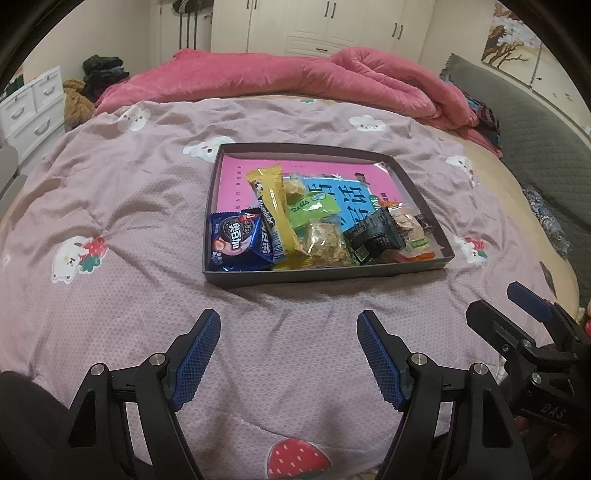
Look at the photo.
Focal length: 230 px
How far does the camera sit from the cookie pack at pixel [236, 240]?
Around 205 mm
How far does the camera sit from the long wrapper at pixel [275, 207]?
Around 210 mm
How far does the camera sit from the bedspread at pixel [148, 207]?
Around 256 mm
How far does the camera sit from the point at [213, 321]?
Around 105 mm
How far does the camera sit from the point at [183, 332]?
Around 173 mm
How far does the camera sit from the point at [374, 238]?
Around 221 mm
